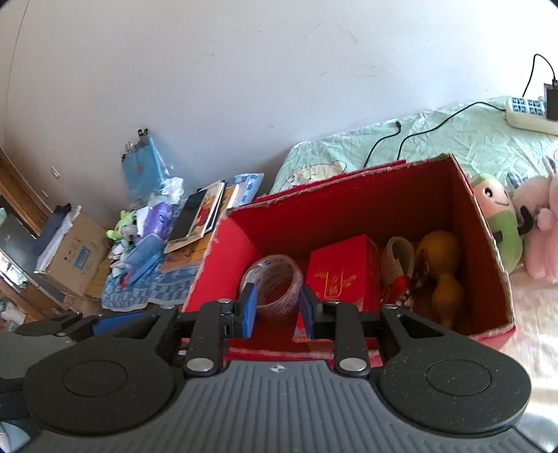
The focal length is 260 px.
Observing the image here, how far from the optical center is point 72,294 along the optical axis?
3.118ft

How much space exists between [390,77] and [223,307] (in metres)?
0.61

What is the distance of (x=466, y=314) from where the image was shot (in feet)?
0.68

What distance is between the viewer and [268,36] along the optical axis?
0.49 meters

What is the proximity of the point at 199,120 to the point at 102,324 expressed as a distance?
687 mm

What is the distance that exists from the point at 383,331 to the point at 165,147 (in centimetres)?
92.3

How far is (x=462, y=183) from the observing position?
7.70 inches

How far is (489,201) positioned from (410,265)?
12.4 cm

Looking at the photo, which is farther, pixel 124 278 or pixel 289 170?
pixel 124 278

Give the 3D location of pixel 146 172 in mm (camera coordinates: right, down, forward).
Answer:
(-462, -186, 821)

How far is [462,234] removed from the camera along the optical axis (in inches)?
9.10

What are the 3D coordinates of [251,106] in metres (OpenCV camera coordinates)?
(-0.071, -0.317, 0.647)

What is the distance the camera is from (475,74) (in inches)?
15.44

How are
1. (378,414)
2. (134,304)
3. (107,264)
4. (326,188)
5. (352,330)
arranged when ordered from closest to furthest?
1. (378,414)
2. (352,330)
3. (326,188)
4. (134,304)
5. (107,264)

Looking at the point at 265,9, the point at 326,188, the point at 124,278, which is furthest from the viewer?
the point at 124,278

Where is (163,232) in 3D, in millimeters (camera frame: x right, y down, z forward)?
(-354, 23, 753)

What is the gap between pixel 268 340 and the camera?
0.32m

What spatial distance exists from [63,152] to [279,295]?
1.43m

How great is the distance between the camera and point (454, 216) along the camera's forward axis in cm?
26.0

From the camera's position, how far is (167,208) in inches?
32.35

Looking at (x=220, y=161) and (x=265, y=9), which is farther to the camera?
(x=220, y=161)

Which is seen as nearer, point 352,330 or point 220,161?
point 352,330

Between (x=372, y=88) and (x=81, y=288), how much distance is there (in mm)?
1341
